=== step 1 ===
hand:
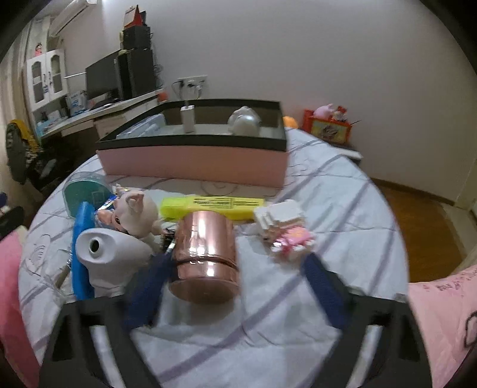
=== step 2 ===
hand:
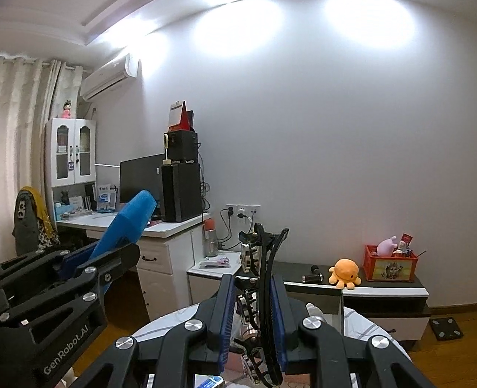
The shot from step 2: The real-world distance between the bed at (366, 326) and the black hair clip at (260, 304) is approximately 41.4 cm.
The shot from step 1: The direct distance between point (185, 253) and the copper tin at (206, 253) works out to 1.2 cm.
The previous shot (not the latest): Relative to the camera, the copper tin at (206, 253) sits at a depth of 10.0 cm.
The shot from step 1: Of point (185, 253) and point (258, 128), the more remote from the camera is point (258, 128).
